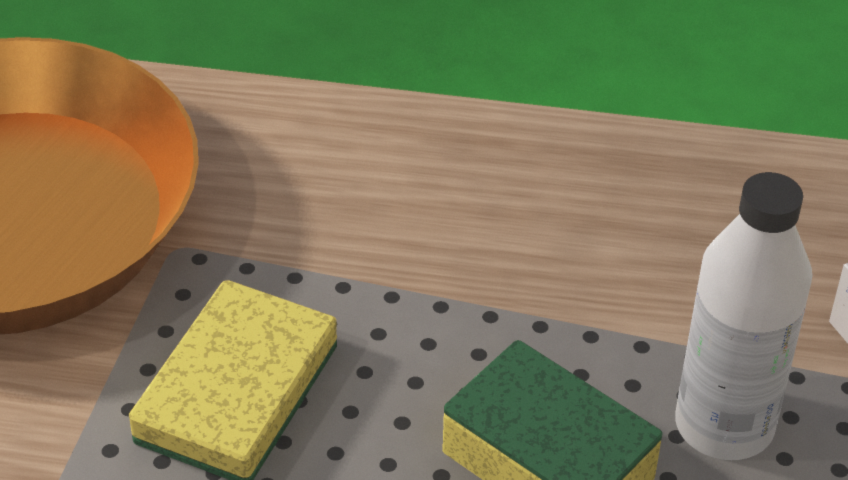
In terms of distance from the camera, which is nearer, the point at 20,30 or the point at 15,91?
the point at 15,91

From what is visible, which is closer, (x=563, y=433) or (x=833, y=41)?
(x=563, y=433)

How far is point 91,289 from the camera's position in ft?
3.50

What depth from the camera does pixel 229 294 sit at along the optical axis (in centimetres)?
108.7

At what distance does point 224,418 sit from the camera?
40.31 inches

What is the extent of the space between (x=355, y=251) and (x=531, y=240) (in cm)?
10.9

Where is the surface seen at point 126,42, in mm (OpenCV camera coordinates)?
(-388, -257, 2448)

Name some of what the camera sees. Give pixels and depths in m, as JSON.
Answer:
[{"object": "bottle", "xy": [745, 324], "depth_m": 0.961}]

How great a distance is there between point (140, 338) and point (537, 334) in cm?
23.2

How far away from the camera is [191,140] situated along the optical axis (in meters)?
1.15

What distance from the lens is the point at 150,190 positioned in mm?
1176

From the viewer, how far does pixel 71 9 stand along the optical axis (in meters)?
2.49

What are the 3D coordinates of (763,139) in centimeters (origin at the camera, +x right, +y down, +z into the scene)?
(22.1, -6.5, 122.3)

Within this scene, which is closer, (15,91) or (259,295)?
(259,295)

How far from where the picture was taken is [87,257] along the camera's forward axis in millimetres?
1135

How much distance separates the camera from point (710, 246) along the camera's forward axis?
3.191 feet

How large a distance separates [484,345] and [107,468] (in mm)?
228

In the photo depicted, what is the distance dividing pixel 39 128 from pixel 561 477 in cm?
44.3
